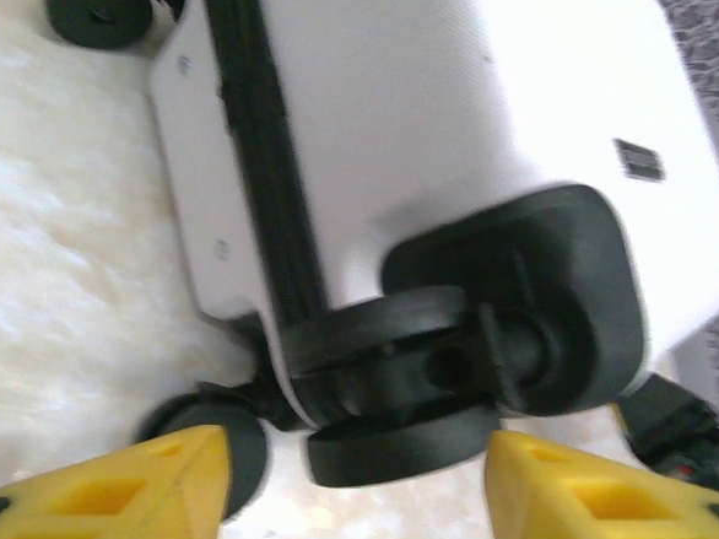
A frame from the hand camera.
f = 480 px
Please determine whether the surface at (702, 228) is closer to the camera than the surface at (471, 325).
nope
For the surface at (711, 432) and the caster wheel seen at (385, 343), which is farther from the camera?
I think the surface at (711, 432).
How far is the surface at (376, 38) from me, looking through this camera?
Estimated at 16.7 centimetres.
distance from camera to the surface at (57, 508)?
The depth is 6.4 centimetres.
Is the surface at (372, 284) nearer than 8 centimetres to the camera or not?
nope
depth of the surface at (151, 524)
I'd estimate 6.0 centimetres.
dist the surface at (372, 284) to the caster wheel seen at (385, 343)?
About 5.6 centimetres.
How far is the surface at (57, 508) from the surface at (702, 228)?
My estimate is 28.9 centimetres.
